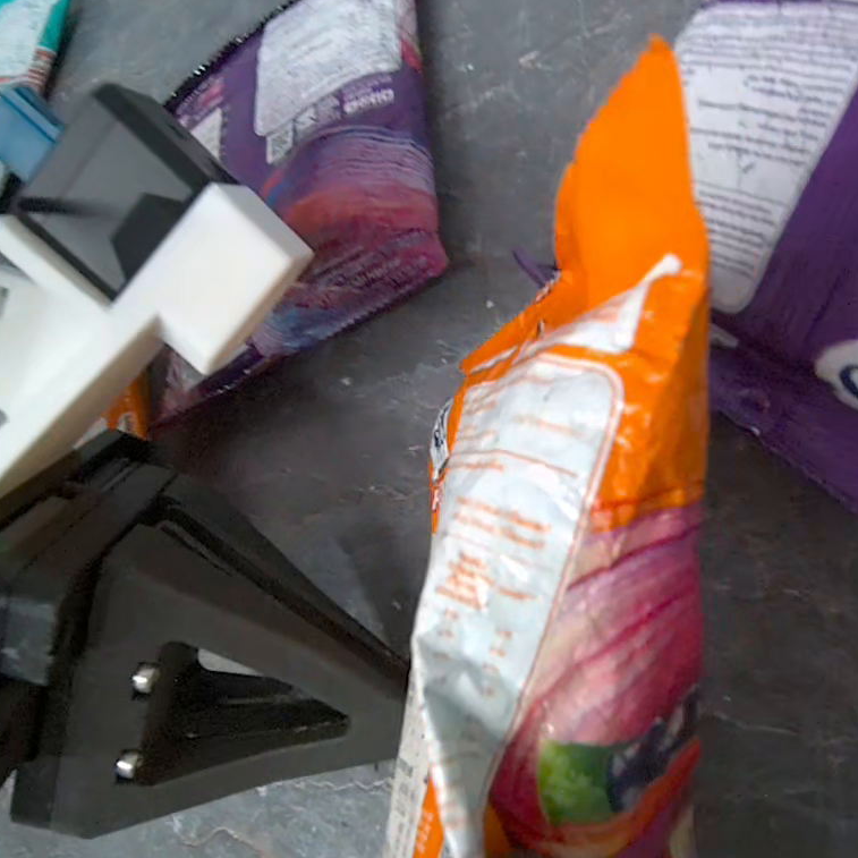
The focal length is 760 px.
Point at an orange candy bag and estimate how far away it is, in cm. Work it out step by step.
Pixel: (555, 647)
Edges: (418, 607), (701, 617)
Span in pixels = sqrt((701 - 418)**2 + (617 - 607)**2) = 283 px
True span ~ 3.7 cm
Distance from the camera = focal length * true span / span in pixels = 760 * 3.7 / 283 = 9.9 cm
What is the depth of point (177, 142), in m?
0.142
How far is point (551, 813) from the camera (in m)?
0.090
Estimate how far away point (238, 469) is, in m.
0.276
